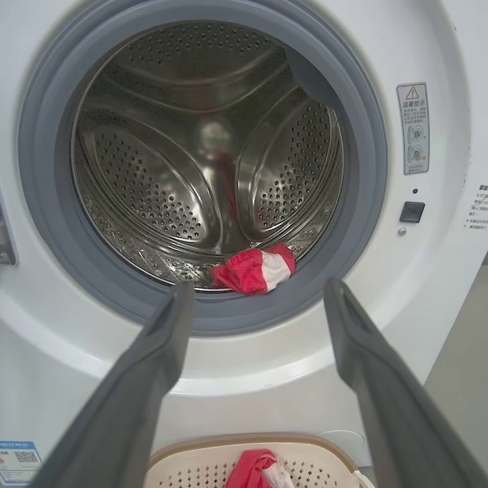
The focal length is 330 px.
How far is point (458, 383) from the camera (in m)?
0.78
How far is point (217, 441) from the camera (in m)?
0.45
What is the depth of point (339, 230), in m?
0.36
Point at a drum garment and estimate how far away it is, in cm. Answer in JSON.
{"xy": [253, 269], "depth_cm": 43.1}
